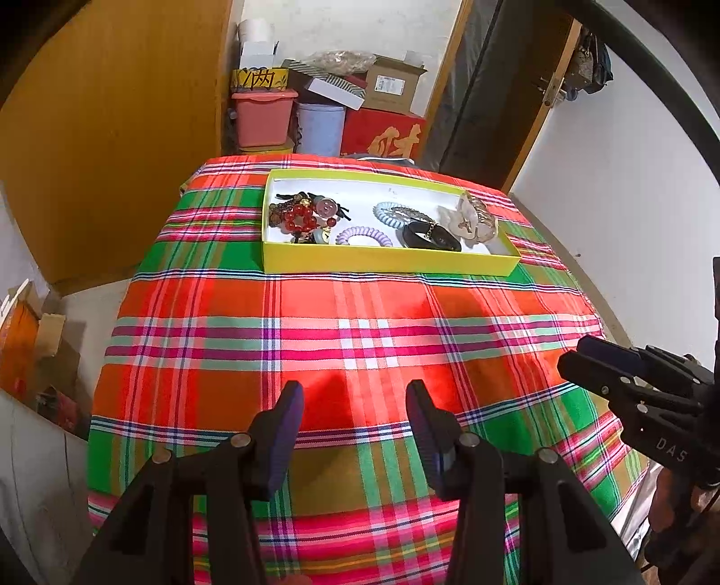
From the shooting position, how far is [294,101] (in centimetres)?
77.2

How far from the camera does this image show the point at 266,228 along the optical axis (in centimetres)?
23.0

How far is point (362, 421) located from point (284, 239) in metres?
0.181

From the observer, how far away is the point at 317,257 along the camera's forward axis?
22.1cm

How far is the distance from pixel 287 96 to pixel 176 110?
15.89 inches

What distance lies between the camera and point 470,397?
193mm

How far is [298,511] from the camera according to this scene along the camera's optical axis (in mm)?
125

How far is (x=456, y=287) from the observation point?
0.876ft

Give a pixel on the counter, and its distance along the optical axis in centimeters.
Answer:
(315, 342), 19.7 centimeters

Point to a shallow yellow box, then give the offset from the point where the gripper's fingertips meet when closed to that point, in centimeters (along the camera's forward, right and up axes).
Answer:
(387,261), offset (11.1, 2.7, 8.1)

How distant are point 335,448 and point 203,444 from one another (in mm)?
82

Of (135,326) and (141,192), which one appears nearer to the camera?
(135,326)

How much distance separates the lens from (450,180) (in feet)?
1.487

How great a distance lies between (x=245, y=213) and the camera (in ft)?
0.900

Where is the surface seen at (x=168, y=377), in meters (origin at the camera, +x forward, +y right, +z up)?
(0.153, -0.129, -0.043)

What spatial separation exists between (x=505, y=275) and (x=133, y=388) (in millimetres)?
381

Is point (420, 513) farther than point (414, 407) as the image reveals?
Yes

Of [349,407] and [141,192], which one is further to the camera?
[141,192]

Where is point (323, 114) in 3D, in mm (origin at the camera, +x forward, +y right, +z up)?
(805, -120, 722)
